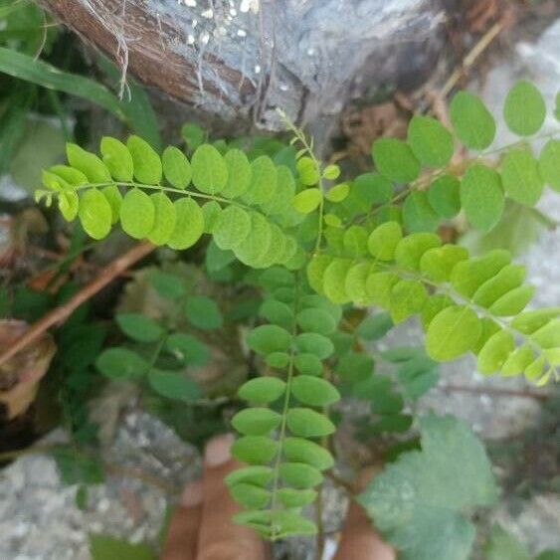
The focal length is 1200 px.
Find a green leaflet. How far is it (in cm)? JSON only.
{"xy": [481, 197], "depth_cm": 34.0}
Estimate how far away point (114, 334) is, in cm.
46.6
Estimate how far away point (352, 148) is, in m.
0.462
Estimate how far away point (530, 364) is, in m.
0.325
